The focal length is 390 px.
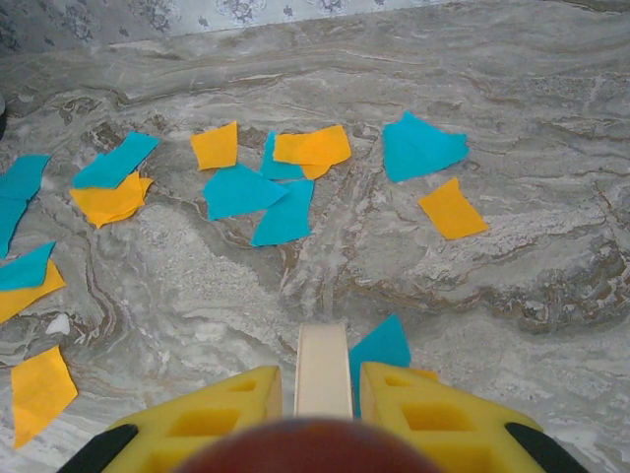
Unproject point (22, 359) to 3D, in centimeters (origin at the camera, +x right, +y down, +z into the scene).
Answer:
(-23.5, 9.8, 30.5)

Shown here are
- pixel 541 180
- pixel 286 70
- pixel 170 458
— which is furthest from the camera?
pixel 286 70

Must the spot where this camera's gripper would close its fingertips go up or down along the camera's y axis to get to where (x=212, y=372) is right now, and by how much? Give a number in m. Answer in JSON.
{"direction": "down", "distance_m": 0.063}

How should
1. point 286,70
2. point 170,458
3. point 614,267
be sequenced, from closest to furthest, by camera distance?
point 170,458 → point 614,267 → point 286,70

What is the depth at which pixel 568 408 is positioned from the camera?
0.233 metres

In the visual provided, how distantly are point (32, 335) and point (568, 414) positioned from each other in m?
0.397

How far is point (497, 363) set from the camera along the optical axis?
252 mm

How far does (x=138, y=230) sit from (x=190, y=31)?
320mm

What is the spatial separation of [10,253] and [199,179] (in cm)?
19.3

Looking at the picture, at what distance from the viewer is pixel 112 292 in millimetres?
325

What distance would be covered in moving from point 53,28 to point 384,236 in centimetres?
55.0

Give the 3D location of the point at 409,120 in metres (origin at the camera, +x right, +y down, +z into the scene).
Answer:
(0.090, -0.112, 0.371)

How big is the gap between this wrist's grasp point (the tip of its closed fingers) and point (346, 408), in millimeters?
9

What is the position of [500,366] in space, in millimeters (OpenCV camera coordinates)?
(121, 85, 251)

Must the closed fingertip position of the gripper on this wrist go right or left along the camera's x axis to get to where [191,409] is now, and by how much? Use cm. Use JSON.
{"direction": "left", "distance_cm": 2.4}

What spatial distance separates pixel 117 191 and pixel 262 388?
1.205 ft

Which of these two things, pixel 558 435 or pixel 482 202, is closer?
pixel 558 435

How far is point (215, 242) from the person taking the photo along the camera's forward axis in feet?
1.102

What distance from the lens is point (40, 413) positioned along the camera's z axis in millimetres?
279

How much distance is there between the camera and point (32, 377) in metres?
0.295

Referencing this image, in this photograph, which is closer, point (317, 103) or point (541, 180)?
point (541, 180)

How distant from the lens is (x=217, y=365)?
0.279 meters

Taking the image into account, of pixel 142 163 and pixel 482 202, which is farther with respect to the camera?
pixel 142 163

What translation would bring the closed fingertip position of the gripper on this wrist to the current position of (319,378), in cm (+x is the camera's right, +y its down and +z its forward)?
(0.0, 0.2, 0.8)

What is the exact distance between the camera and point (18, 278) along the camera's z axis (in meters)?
0.347

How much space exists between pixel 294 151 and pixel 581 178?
251mm

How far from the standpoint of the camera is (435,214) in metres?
0.317
